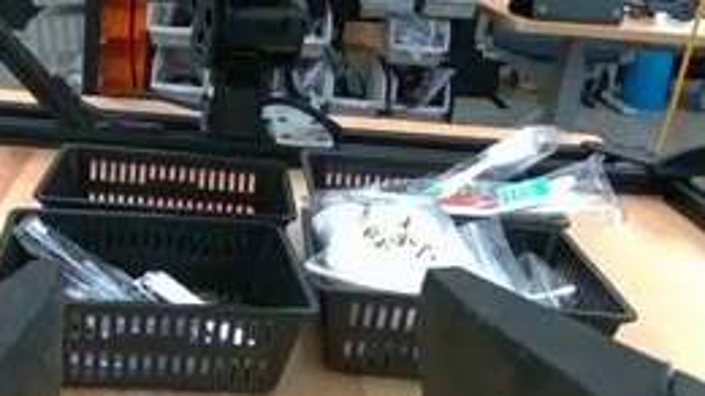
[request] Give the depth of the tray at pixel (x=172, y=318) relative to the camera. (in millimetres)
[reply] Roughly 398 mm from the viewpoint.
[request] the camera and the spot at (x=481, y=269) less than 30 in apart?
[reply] yes
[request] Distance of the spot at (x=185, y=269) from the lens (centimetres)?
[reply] Roughly 50.9 cm.
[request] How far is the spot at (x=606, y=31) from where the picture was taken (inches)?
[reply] Its depth is about 91.5 in.
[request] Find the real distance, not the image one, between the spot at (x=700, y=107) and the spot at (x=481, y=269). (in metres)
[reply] ~4.311 m
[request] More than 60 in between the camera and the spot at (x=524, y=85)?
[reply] yes
